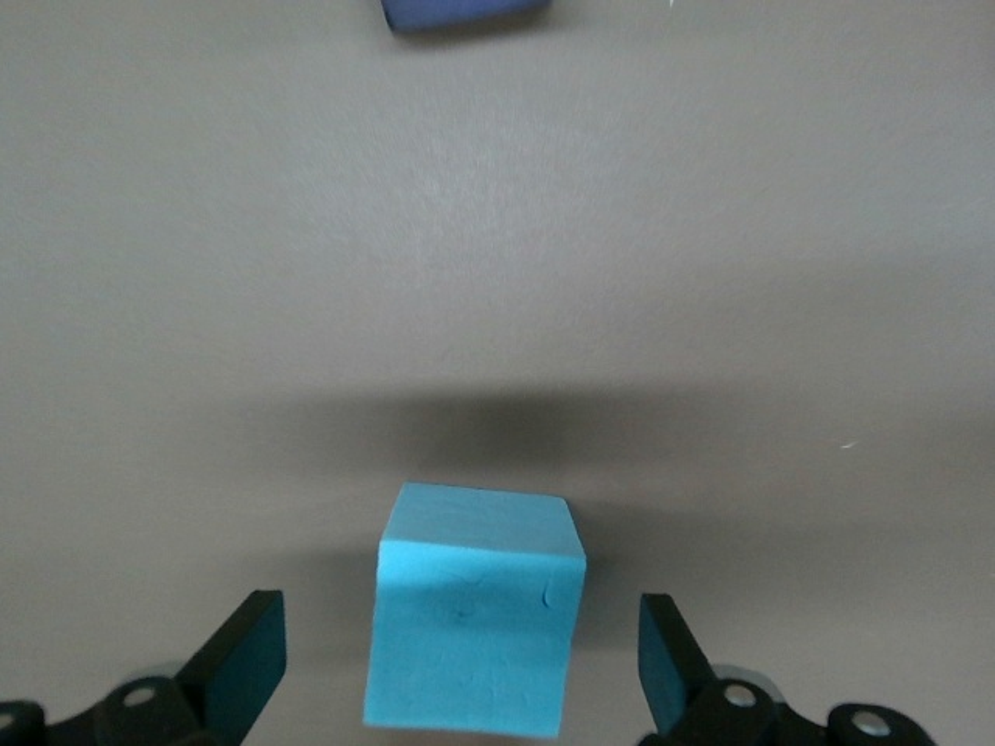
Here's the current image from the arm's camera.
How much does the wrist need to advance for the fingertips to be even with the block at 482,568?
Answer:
1.1 cm.
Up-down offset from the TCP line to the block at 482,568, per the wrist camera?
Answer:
Target offset 0.7 cm up.
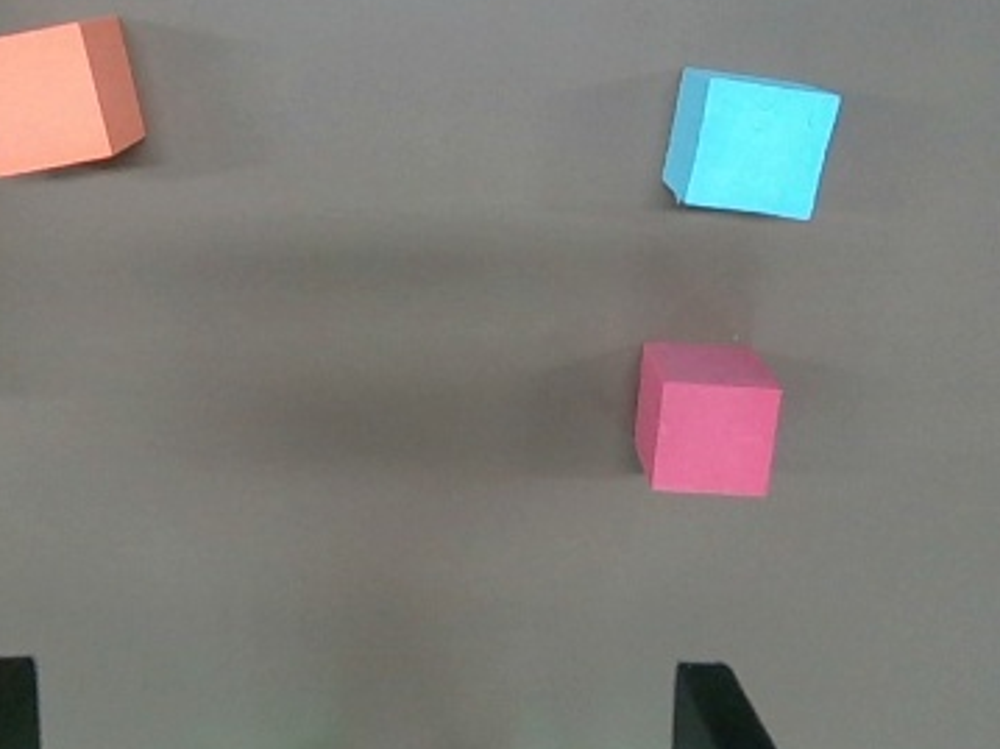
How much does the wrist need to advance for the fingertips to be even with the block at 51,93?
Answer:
33.8 cm.
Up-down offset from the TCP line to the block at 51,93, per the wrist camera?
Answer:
Target offset 11.8 cm up.
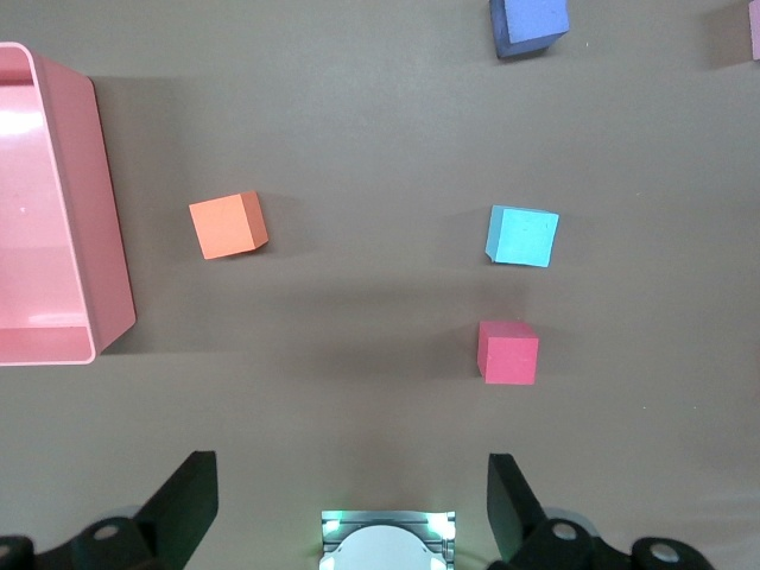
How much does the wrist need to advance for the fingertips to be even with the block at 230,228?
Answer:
34.9 cm.
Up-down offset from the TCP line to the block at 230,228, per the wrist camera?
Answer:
Target offset 9.9 cm up.
